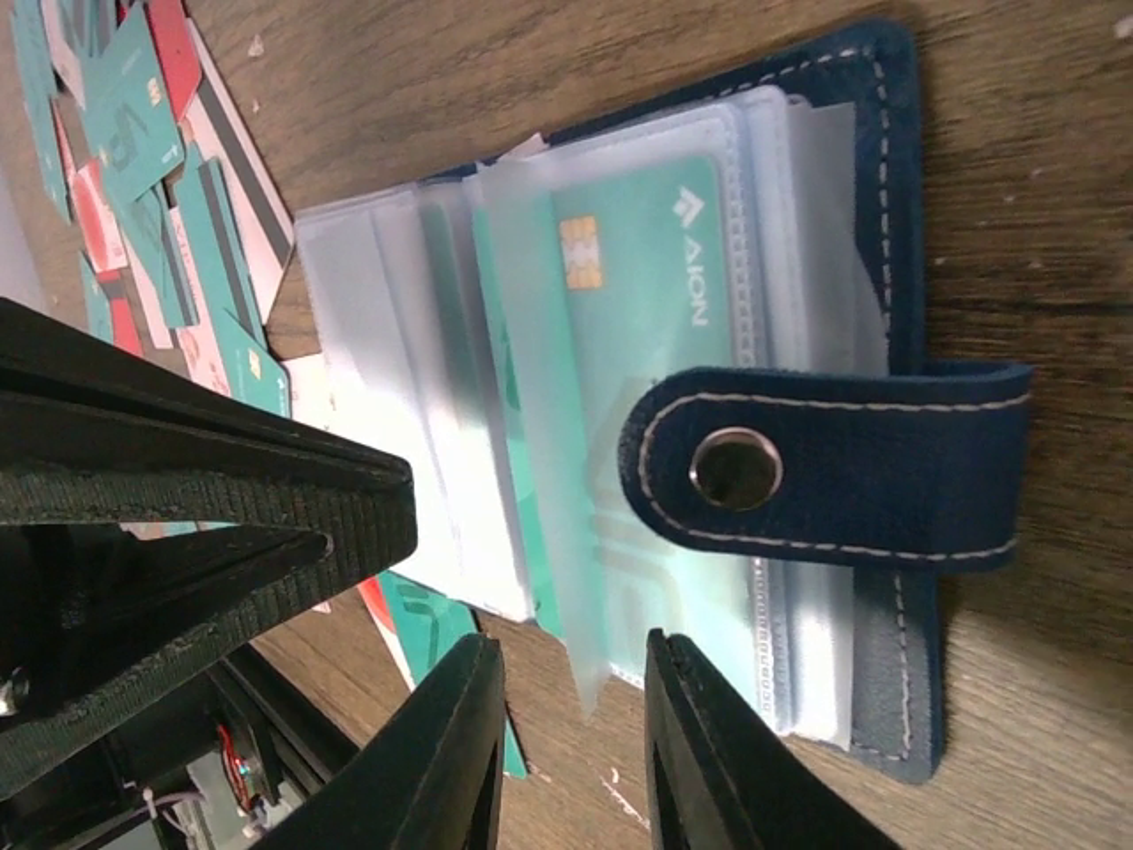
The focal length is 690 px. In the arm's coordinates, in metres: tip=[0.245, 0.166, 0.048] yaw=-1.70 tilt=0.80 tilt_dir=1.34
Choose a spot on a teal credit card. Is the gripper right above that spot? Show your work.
Teal credit card: at (643, 247)
Going straight down, the gripper lands at: (687, 599)
Offset right in the image ≈ -0.010 m
Offset up in the image ≈ 0.054 m
Image right, in the arm's axes = (cos(yaw), sin(yaw)) = (cos(-1.70), sin(-1.70)) = (-0.129, -0.992)
Image up, in the arm's axes = (-sin(yaw), cos(yaw)) = (0.992, -0.129)
Move = offset right × image right + offset up × image up = -0.010 × (-0.129, -0.992) + 0.054 × (0.992, -0.129) = (0.055, 0.003) m
Goal = tip + move = (0.245, 0.166) + (0.055, 0.003) = (0.300, 0.169) m
Distance to move = √(0.055² + 0.003²) = 0.055 m
Lined up (within 0.02 m)? 0.055 ≥ 0.02, so no
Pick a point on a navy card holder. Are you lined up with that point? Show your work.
Navy card holder: at (878, 477)
Going straight down, the gripper lands at: (687, 599)
Offset right in the image ≈ 0.031 m
Offset up in the image ≈ 0.035 m
Image right, in the arm's axes = (cos(yaw), sin(yaw)) = (cos(-1.70), sin(-1.70)) = (-0.129, -0.992)
Image up, in the arm's axes = (-sin(yaw), cos(yaw)) = (0.992, -0.129)
Move = offset right × image right + offset up × image up = 0.031 × (-0.129, -0.992) + 0.035 × (0.992, -0.129) = (0.031, -0.035) m
Goal = tip + move = (0.245, 0.166) + (0.031, -0.035) = (0.276, 0.131) m
Distance to move = √(0.031² + (-0.035)²) = 0.047 m
Lined up (within 0.02 m)? 0.047 ≥ 0.02, so no
